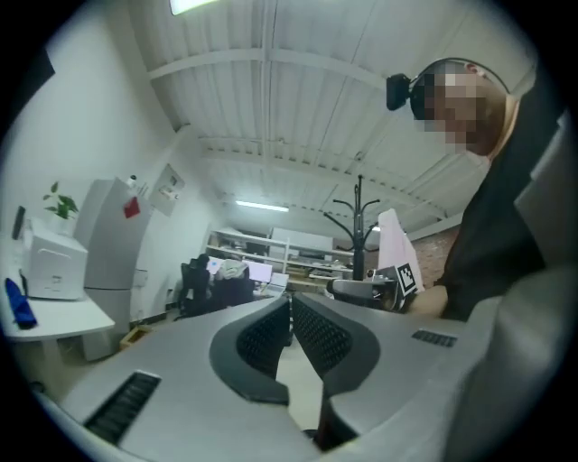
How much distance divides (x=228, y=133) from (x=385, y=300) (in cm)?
236.7

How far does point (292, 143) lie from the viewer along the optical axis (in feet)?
5.745

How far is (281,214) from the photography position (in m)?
3.760

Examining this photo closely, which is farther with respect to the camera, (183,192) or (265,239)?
(265,239)

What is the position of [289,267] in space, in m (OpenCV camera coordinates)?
(-0.030, 0.858, 2.910)

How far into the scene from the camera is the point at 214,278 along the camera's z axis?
1.354 meters

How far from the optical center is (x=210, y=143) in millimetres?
1822

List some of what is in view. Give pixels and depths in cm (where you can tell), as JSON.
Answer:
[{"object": "garment", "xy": [392, 241]}, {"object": "rack", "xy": [358, 214], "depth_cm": 67.5}]

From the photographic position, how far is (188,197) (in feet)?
6.124

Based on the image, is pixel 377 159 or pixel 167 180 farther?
pixel 377 159

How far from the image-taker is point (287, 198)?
3.211 metres

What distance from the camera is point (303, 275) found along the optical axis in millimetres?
2895

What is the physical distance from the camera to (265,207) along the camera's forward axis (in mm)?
2772

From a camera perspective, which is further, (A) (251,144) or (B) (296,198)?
(B) (296,198)

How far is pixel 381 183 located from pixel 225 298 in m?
2.980

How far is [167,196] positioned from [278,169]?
167.0 centimetres

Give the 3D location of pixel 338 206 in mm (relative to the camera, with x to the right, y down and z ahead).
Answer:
(1142, -543, 3143)

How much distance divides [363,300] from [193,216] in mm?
2860
